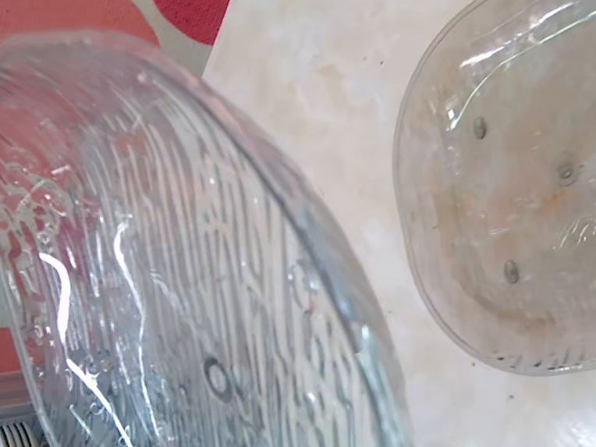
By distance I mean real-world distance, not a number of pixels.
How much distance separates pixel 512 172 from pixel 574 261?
0.046 metres

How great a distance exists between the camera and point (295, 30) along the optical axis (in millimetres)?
340

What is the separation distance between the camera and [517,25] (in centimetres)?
21.8

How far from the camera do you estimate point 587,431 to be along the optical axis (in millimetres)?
182

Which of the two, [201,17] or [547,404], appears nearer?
[547,404]

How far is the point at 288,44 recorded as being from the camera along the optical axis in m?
0.345

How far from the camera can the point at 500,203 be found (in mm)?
219

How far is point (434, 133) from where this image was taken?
0.818ft

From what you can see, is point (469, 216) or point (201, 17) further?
point (201, 17)

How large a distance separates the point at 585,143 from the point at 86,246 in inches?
7.01

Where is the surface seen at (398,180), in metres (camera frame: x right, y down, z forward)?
(0.053, -0.020, 0.266)

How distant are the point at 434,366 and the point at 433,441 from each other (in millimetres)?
34

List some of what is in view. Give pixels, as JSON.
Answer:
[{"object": "clear ribbed glass plate", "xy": [187, 377]}]

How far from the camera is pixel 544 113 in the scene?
206 millimetres

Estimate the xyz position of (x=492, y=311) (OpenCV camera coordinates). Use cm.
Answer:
(8.7, 3.7, 21.9)

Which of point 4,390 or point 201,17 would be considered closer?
point 201,17

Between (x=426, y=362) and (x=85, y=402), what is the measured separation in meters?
0.143

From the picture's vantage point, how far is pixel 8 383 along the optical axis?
61.9cm
